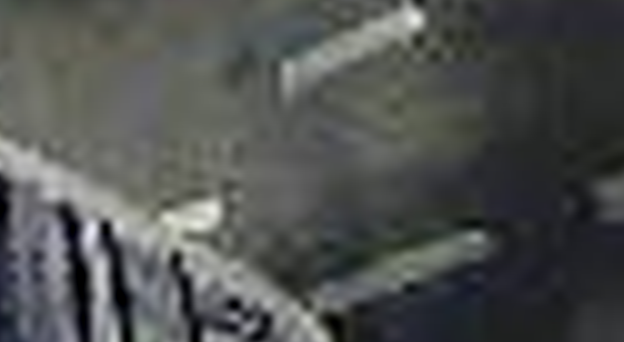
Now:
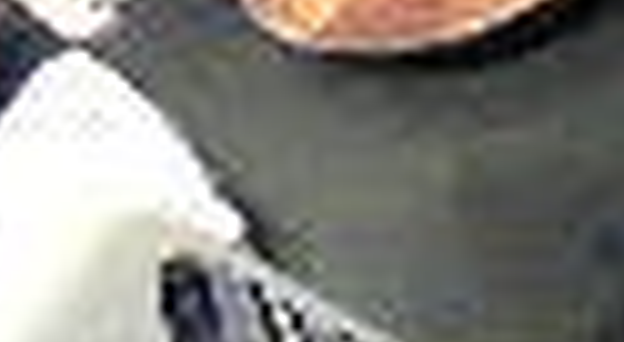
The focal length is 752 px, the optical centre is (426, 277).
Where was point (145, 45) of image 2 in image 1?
out of view
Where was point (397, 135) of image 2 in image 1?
[58, 15]
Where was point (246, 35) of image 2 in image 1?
out of view
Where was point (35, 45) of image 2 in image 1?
out of view
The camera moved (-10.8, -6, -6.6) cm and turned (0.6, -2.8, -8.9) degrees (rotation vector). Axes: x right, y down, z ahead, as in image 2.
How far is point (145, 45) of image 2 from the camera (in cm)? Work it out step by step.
Same point in image 1: out of view, so can't triangulate
Estimated depth ≈ 48.0 cm
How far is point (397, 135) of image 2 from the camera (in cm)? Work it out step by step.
Same point in image 1: (58, 15)
Lens distortion: too large to triangulate
Estimated depth ≈ 36.4 cm
